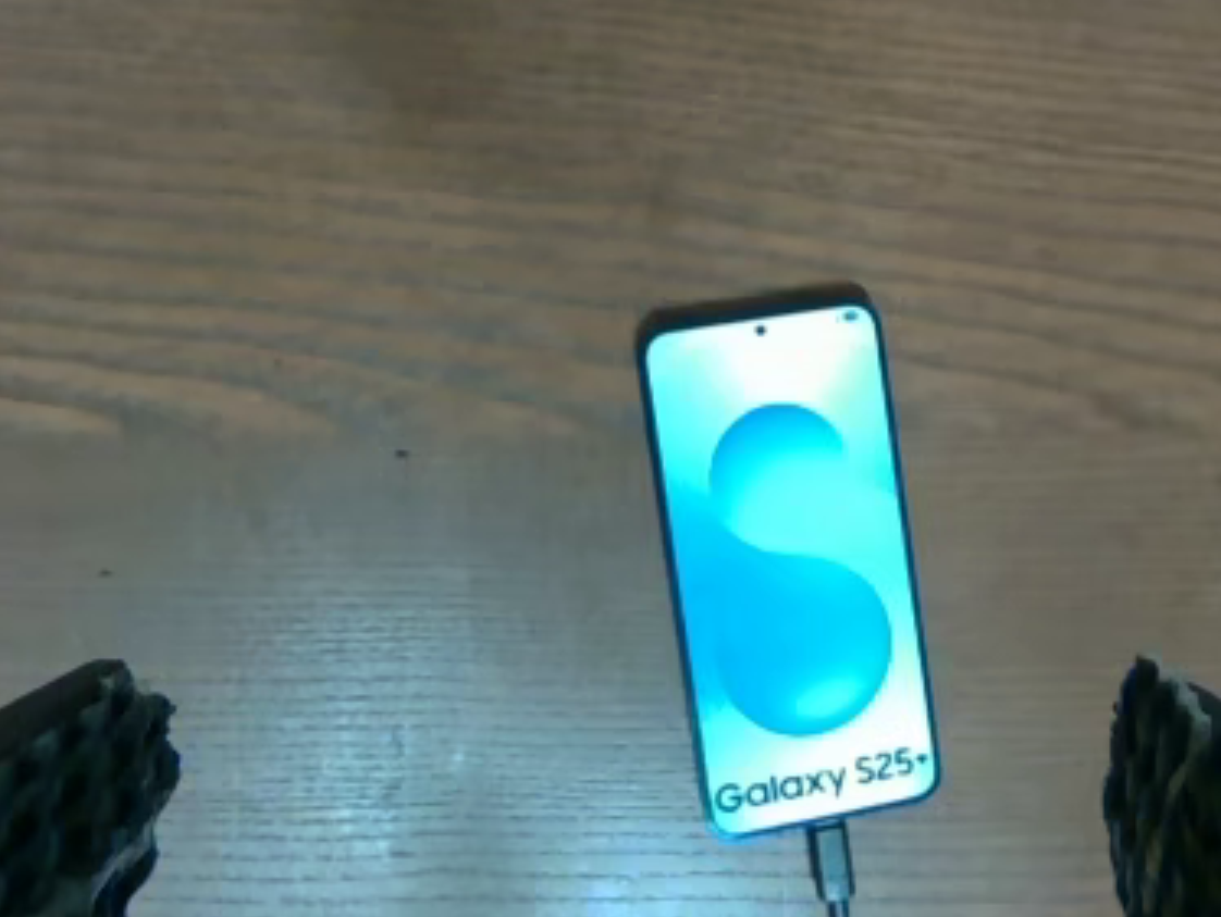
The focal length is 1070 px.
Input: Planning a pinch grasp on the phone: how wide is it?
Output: 7.4 centimetres
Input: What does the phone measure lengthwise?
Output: 15.9 centimetres
